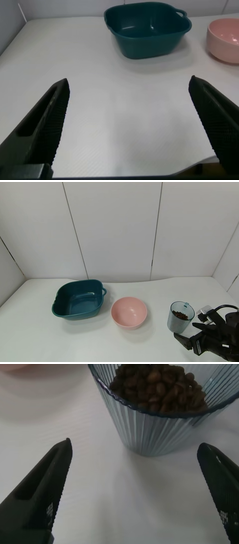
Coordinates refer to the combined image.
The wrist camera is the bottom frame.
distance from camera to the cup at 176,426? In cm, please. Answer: 9.3 centimetres.
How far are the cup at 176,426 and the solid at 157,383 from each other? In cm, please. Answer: 7.0 centimetres.
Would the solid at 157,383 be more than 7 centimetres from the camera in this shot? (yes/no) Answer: Yes.
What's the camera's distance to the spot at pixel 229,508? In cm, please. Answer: 8.7 centimetres.
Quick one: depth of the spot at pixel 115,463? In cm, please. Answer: 18.2 centimetres.
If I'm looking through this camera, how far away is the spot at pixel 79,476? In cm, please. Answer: 18.1 centimetres.
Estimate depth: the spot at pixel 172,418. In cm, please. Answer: 8.2 centimetres.
